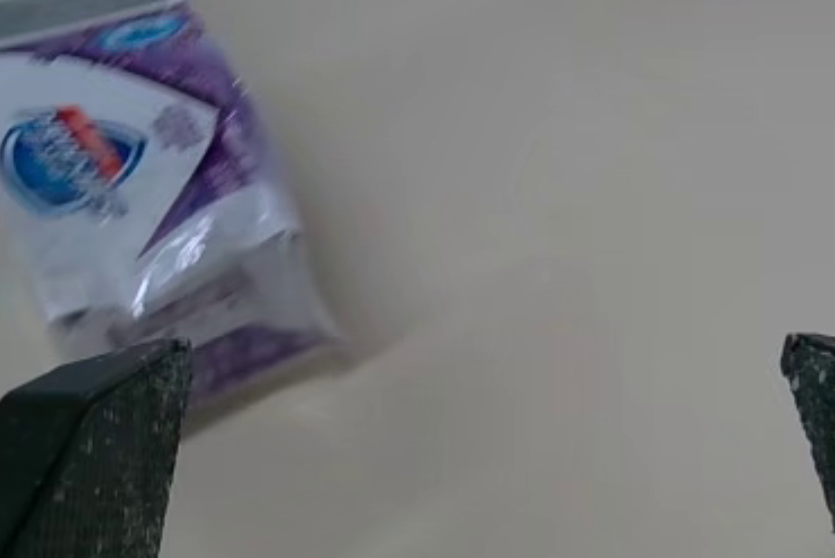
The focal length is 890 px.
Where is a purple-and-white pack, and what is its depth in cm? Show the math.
Location: (125, 154)
Endpoints: (11, 232), (261, 126)
Size in pixels = √((261 − 11)² + (232 − 126)²) = 272 px
Physical size ≈ 5.5 cm
Depth = focal length × physical size ÷ size in pixels = 890 × 5.5 ÷ 272 = 18.0 cm
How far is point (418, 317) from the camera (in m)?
0.21
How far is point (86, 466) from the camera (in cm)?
7.2
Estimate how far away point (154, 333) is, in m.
0.17
